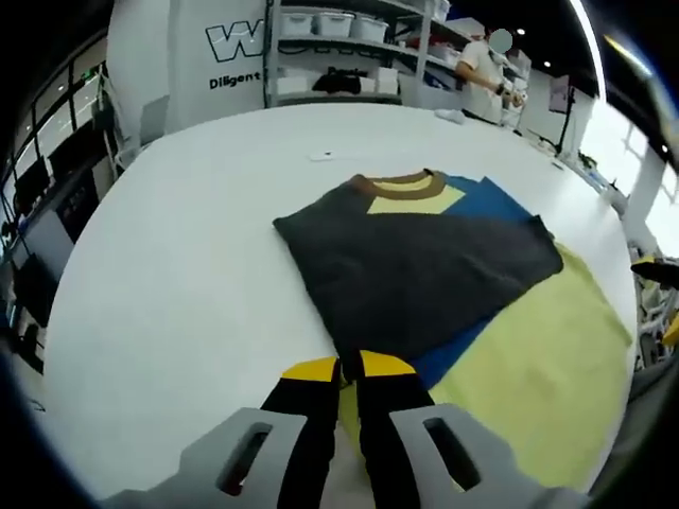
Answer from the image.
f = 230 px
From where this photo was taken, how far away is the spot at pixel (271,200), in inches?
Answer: 9.2
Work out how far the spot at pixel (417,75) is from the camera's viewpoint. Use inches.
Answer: 67.3
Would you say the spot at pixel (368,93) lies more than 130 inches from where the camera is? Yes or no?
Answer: no
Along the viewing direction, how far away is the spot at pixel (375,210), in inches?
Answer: 8.8
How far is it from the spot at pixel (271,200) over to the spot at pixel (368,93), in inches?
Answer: 84.0
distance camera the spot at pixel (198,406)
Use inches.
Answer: 3.6
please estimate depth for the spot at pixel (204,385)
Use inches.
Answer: 4.0
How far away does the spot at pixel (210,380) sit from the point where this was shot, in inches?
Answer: 4.1
